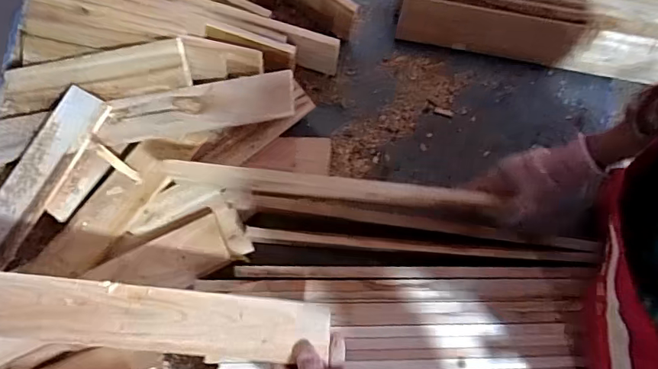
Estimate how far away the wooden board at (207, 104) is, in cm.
67.4
